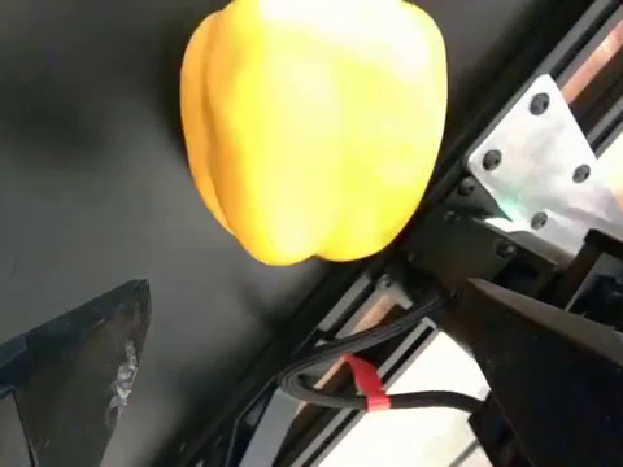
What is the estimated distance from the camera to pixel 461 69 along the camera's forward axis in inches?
7.73

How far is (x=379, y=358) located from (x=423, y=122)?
150 mm

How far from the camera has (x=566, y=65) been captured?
19.9 cm

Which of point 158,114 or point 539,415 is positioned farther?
point 158,114

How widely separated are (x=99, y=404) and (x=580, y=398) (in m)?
0.088

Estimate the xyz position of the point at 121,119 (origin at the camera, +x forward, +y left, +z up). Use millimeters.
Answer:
(151, 70, 42)

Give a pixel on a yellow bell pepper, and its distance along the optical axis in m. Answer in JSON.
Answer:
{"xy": [309, 123], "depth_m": 0.111}

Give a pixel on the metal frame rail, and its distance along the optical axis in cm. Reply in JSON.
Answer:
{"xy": [525, 155], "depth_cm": 20.4}

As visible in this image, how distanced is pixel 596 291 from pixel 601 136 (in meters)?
0.147

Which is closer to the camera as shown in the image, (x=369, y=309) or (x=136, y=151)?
(x=136, y=151)

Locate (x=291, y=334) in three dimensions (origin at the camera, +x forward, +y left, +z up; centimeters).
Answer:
(21.9, 1.1, -5.2)

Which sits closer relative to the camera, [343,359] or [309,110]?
[309,110]

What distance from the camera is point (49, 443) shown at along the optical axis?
64mm

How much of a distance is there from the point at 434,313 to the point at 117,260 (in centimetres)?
13.6

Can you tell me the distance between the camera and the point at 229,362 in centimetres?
21.8

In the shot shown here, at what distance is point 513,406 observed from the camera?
0.308 ft

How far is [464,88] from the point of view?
20.1cm

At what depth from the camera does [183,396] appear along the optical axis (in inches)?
8.51

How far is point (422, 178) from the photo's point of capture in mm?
135
